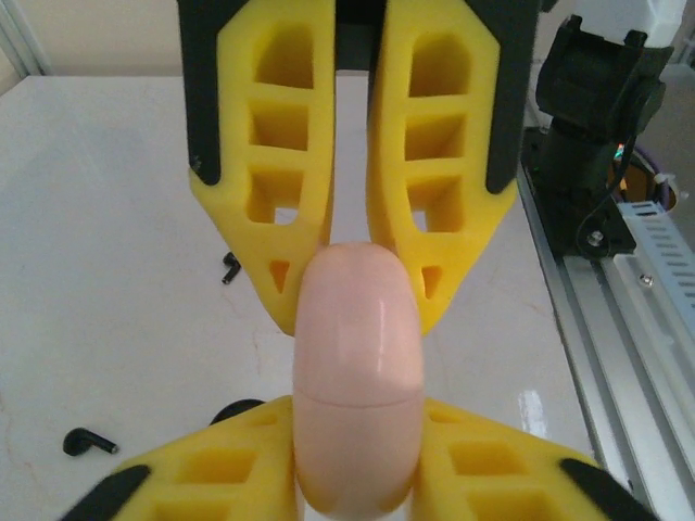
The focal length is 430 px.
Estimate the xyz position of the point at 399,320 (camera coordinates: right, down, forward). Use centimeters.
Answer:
(0.8, 0.9, 6.4)

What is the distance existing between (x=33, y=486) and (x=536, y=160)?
499 mm

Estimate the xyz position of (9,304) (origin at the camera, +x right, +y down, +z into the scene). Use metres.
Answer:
(-0.283, 0.037, 0.353)

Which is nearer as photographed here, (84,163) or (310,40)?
(310,40)

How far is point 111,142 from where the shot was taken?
20.54 inches

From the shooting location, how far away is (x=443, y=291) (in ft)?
0.273

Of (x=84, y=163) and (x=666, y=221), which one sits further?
(x=84, y=163)

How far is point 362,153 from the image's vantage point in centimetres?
48.4

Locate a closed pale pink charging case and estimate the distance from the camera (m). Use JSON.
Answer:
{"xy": [358, 359], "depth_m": 0.059}

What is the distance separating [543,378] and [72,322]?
1.177 feet

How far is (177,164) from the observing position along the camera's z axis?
1.587ft

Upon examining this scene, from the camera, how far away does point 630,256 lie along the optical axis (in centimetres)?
36.3

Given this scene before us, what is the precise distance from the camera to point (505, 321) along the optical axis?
32.4 centimetres

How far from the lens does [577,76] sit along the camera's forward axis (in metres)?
0.328

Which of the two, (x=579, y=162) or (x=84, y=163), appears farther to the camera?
(x=84, y=163)

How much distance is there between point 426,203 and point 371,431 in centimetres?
5.2

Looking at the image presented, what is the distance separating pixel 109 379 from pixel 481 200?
31.2 cm

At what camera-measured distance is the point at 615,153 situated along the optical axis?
0.380 m
